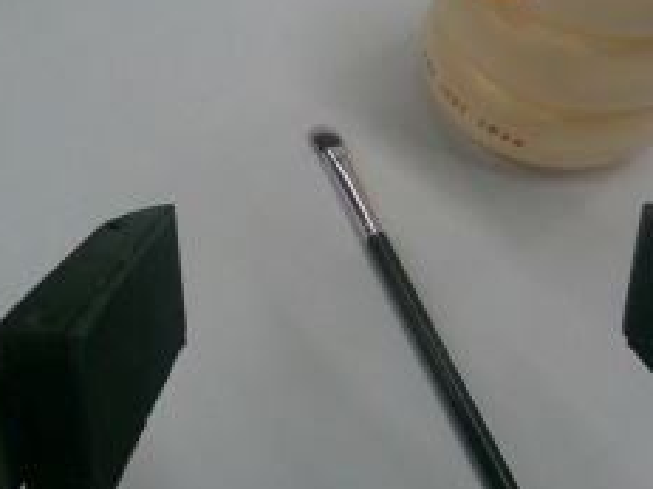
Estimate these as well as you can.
Prompt: Tell me the distance from the viewpoint to pixel (x=91, y=117). Measure in centimetres.
Response: 24.6 cm

Prompt: I need the actual distance from pixel (x=267, y=481) to pixel (x=575, y=414), not the on-screen one. Measure in centimetres.
Response: 9.6 cm

Prompt: For my depth test, please say which of pixel (x=425, y=83) and pixel (x=419, y=334) is the farther object.
Response: pixel (x=425, y=83)

Prompt: What's the depth of pixel (x=583, y=303) in this frame? Measure in centimetres.
Response: 20.5 cm

Prompt: distance from camera to pixel (x=233, y=476)? Measure in centimetres.
Response: 18.5 cm

Prompt: I want to know how far pixel (x=575, y=414) is from the camera. Measure in centimetres.
Response: 18.9 cm

Prompt: Guess how far pixel (x=267, y=481) is from the lens. Measure in centimetres.
Response: 18.4 cm

